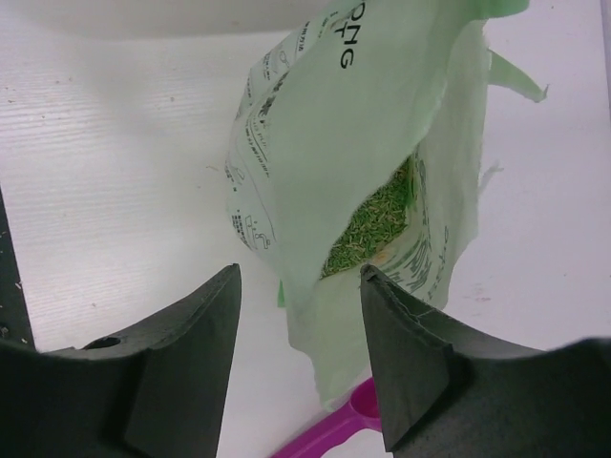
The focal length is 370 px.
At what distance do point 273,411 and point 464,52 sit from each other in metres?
0.369

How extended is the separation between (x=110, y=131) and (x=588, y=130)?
561 mm

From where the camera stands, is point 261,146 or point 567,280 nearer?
point 261,146

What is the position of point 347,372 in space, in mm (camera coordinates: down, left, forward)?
(71, -21, 185)

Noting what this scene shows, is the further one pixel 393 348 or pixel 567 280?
pixel 567 280

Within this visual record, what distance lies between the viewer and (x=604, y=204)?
487 mm

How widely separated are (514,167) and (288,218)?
0.402 m

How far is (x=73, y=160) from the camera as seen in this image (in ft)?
1.067

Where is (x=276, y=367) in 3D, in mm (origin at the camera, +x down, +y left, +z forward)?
(140, 30, 380)

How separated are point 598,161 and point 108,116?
0.579m

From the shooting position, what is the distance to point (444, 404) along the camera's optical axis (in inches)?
2.45

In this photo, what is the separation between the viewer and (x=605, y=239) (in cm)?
49.0

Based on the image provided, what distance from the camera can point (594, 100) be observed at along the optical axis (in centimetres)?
47.6

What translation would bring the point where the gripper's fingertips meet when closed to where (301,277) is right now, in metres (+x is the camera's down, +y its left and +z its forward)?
(0.003, 0.000, 0.006)

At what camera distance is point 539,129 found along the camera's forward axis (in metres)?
0.457

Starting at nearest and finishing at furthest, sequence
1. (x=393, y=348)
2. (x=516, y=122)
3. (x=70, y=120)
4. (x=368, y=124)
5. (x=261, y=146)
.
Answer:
(x=393, y=348)
(x=368, y=124)
(x=261, y=146)
(x=70, y=120)
(x=516, y=122)

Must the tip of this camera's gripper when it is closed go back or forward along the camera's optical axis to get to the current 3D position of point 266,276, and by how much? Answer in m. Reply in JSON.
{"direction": "forward", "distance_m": 0.224}

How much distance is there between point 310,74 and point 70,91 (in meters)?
0.279

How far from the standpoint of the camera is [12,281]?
1.050 ft

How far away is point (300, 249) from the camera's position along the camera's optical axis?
150 millimetres

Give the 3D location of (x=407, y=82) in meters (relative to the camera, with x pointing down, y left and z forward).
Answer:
(-0.049, -0.034, 0.122)

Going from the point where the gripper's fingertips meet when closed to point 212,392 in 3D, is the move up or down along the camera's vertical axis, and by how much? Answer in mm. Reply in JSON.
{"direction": "down", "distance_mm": 28}

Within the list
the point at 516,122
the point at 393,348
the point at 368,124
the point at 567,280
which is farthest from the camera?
the point at 567,280

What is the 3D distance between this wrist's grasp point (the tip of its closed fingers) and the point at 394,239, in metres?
0.161

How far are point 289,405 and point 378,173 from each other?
0.330 metres

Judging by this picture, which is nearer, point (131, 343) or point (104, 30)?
point (131, 343)

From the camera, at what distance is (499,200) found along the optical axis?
17.53 inches
